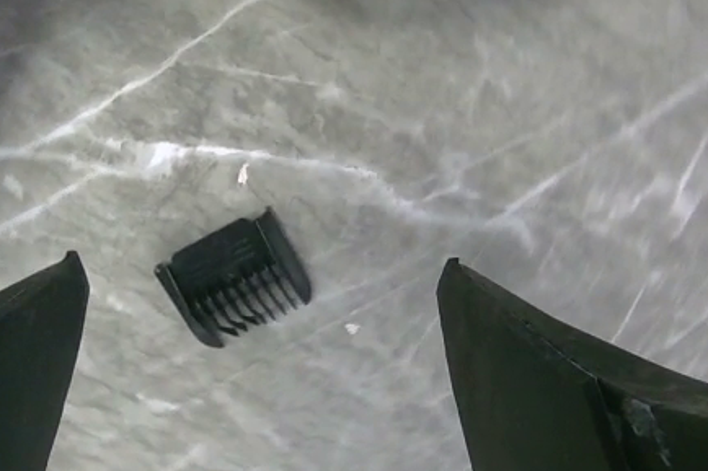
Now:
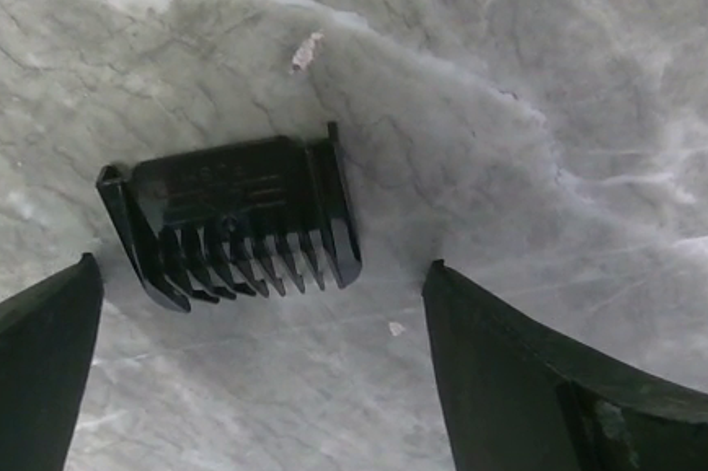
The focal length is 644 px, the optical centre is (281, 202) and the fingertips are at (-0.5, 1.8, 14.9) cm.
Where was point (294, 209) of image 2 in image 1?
[260, 256]
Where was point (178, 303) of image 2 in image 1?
[216, 341]
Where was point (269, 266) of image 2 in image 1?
[259, 297]
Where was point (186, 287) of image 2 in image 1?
[218, 326]
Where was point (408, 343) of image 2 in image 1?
[363, 336]
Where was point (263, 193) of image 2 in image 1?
[241, 250]
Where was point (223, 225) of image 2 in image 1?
[226, 275]
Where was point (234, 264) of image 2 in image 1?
[239, 300]
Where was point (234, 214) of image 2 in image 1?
[229, 267]
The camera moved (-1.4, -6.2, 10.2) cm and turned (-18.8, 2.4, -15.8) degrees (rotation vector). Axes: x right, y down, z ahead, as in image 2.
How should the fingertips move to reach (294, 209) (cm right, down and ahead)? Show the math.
In image 1: (260, 256)
Lens distortion: small
Corrected for the turn = (260, 256) rotated by (18.8, -2.4, 15.8) degrees = (248, 32)
Parallax in y = 32 - 209 = -177 px
Pixels from centre = 32 - 202 = -170 px
Depth = (focal length × move down - pixels from centre × move ahead) / parallax = (644 × (-6.2) - (-170) × 10.2) / (-177) = (-3992.8 - (-1734)) / (-177) = -2258.8 / (-177) = 12.8 cm
Right of the camera = (x - centre x) × depth / focal length = (294 - 281) × 12.8 / 644 = 0.3 cm
Down from the camera = (y - centre y) × depth / focal length = (209 - 202) × 12.8 / 644 = 0.1 cm
From the fingertips = (right, down, depth) - fingertips = (0.3, 0.1, 12.8) - (-0.5, 1.8, 14.9) = (0.8, -1.7, -2.1) cm
Between the fingers? no
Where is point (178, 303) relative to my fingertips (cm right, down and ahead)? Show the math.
In image 1: (216, 341)
Lens distortion: small
Corrected for the turn = (216, 341) rotated by (18.8, -2.4, 15.8) degrees = (183, 103)
Parallax in y = 103 - 303 = -200 px
Pixels from centre = 103 - 202 = -99 px
Depth = (focal length × move down - pixels from centre × move ahead) / parallax = (644 × (-6.2) - (-99) × 10.2) / (-200) = (-3992.8 - (-1009.8)) / (-200) = -2983 / (-200) = 14.9 cm
Right of the camera = (x - centre x) × depth / focal length = (178 - 281) × 14.9 / 644 = -2.4 cm
Down from the camera = (y - centre y) × depth / focal length = (303 - 202) × 14.9 / 644 = 2.3 cm
From the fingertips = (right, down, depth) - fingertips = (-2.4, 2.3, 14.9) - (-0.5, 1.8, 14.9) = (-1.9, 0.5, 0.0) cm
Between the fingers? yes
